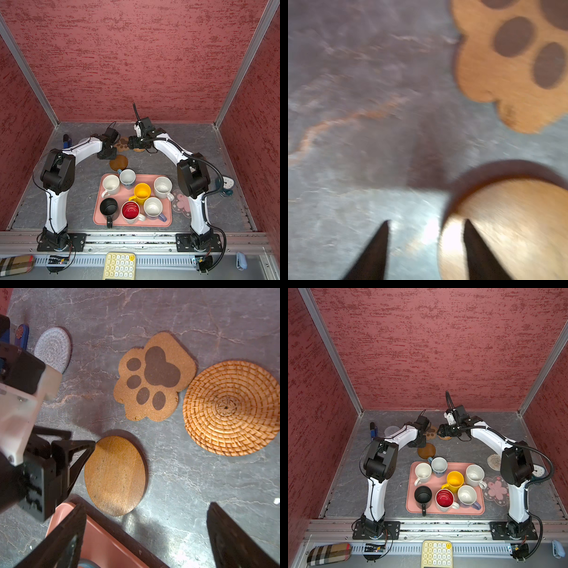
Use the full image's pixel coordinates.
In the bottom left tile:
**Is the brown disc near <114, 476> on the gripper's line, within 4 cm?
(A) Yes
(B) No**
B

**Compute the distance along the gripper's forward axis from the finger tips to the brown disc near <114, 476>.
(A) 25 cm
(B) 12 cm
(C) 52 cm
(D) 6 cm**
B

